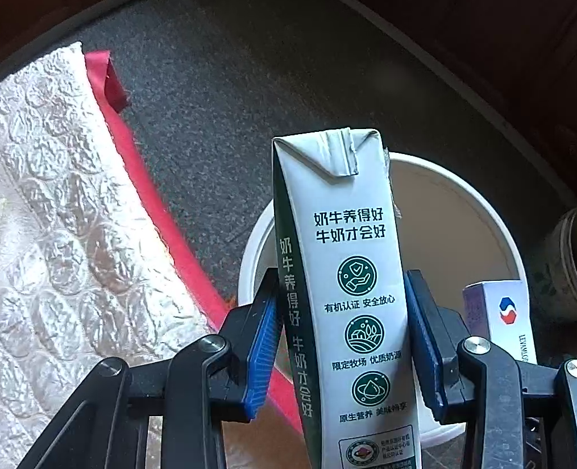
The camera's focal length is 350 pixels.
**Give the depth of pixel 417,45 relative to the camera. (Unit: mm)**
942 millimeters

**Tell me which of pixel 418,92 and pixel 74,369 sits nearer to the lens.**
pixel 74,369

**Of pixel 332,355 and pixel 483,108, which is a longer way from the camera?**
pixel 483,108

**How far does the camera sit from pixel 66,290, in mm?**
165 millimeters

**What's the depth to pixel 287,410, in mm?**
175 millimeters

